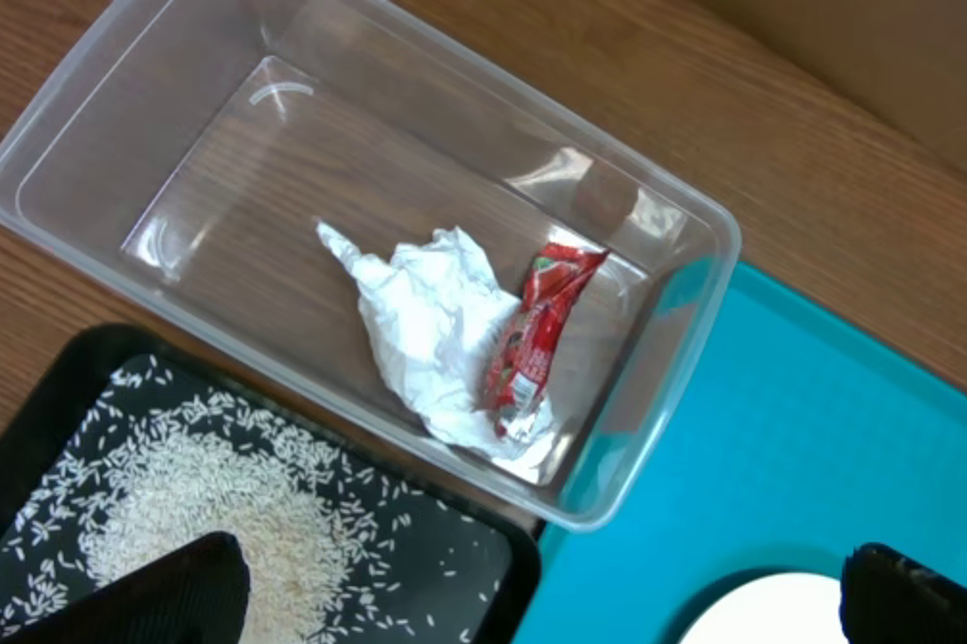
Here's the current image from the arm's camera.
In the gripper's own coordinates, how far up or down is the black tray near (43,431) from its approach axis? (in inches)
Shift 4 inches down.
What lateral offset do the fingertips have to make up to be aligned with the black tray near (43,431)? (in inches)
Roughly 10 inches to the left.
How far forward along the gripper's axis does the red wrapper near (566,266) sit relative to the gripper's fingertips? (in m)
That'd be 0.30 meters.
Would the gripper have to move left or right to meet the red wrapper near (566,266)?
Right!
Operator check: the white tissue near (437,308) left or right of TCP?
My answer: left.
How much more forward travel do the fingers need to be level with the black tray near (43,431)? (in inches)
8 inches forward.
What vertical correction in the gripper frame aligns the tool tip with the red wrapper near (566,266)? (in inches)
You'd move 2 inches down.
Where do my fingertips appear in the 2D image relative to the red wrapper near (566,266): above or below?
In the 2D image, the fingertips are below the red wrapper near (566,266).
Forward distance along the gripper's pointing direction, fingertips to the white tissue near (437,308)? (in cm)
About 25 centimeters.
